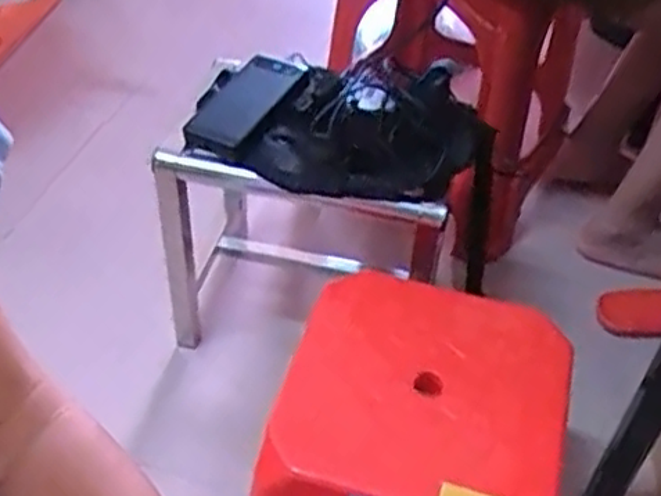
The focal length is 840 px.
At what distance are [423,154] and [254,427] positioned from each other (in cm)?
44.6

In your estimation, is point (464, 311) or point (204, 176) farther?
point (204, 176)

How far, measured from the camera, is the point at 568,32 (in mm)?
1305

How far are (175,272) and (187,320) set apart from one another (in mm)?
89

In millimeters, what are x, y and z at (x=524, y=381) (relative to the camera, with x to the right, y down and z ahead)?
(177, 122, 761)

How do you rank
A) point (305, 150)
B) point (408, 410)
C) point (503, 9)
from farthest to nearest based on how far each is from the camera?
1. point (503, 9)
2. point (305, 150)
3. point (408, 410)

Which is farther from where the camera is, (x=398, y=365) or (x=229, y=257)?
(x=229, y=257)

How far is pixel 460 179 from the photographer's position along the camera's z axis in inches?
42.35

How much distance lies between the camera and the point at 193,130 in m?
0.899

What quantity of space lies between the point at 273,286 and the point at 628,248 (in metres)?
0.529

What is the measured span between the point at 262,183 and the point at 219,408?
1.228 feet

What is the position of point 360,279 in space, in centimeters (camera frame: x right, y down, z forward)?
(3.0, 3.0, 81.6)

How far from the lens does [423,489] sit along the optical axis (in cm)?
68.5

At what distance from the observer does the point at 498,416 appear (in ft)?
2.449

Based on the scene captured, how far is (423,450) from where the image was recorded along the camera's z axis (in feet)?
2.352

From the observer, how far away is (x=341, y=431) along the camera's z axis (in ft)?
2.336

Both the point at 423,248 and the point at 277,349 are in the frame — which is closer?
the point at 423,248

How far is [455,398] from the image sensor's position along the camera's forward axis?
0.753 metres

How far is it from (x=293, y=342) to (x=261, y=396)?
0.285ft

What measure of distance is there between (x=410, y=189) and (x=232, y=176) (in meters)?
0.190

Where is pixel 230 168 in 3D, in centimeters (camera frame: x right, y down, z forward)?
(-10.5, -8.4, 88.0)

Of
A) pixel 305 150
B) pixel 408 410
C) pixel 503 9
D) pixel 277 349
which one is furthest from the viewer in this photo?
pixel 277 349

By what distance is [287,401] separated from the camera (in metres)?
0.727
